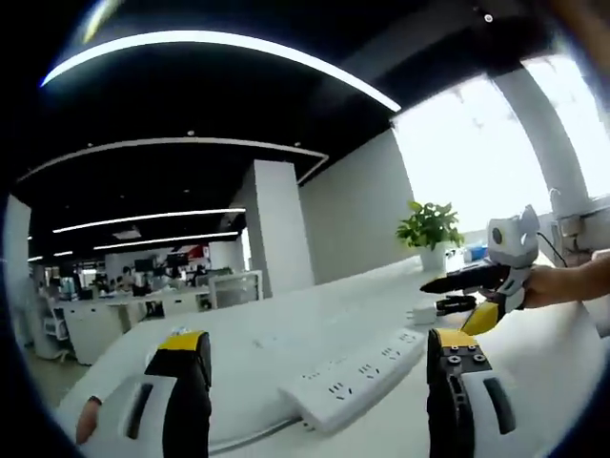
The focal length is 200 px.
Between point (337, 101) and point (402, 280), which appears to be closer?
point (402, 280)

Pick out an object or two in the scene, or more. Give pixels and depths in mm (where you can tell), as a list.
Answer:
- potted plant [429, 232]: 843 mm
- window [477, 153]
- power strip [357, 374]: 186 mm

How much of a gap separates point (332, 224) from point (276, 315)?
2998 millimetres

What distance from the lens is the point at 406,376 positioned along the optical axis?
0.19 m

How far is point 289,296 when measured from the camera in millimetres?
972

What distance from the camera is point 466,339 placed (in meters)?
0.07

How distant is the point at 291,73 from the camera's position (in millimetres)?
1518

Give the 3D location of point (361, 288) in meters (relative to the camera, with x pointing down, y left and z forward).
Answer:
(0.207, -0.206, 0.854)

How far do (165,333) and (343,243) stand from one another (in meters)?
3.07

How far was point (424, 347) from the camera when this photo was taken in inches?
9.56

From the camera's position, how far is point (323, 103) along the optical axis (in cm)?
205.5

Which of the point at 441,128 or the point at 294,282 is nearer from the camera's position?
the point at 441,128

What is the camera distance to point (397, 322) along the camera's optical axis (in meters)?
0.38

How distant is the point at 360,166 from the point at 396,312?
2845 millimetres

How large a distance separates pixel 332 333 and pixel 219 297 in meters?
1.24

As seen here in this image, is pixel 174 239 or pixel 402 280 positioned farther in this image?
pixel 174 239

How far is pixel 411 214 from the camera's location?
2343mm

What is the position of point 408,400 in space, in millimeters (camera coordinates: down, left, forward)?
(166, -98, 145)
